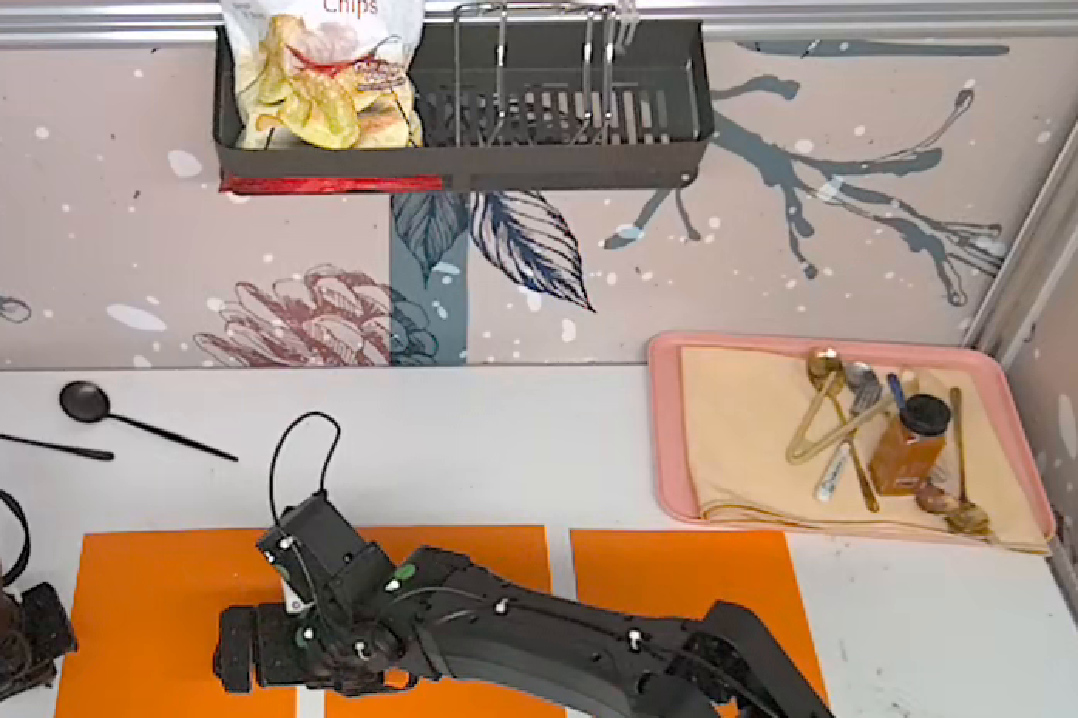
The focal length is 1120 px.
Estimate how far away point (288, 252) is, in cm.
117.8
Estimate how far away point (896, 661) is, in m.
1.009
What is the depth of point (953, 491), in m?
1.109
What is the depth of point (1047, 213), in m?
1.100
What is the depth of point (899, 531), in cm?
106.8
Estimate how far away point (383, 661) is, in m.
0.735
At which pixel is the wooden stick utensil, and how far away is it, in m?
(961, 494), 1.106 m
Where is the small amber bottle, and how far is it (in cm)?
(905, 454), 106.9 cm
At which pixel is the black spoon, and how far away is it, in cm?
(84, 400), 118.7 cm
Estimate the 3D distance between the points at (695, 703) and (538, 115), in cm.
68.7
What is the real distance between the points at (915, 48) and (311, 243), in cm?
60.5
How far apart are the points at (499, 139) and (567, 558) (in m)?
0.409
